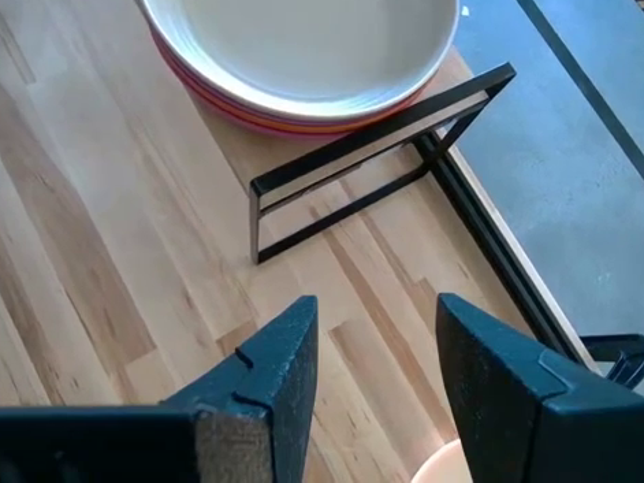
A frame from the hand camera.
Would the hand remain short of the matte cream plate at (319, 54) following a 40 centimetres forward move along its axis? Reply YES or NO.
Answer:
NO
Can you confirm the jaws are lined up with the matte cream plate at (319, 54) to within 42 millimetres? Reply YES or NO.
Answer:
NO
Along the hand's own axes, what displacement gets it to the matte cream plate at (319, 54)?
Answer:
2.3 centimetres left / 6.6 centimetres up / 21.0 centimetres forward
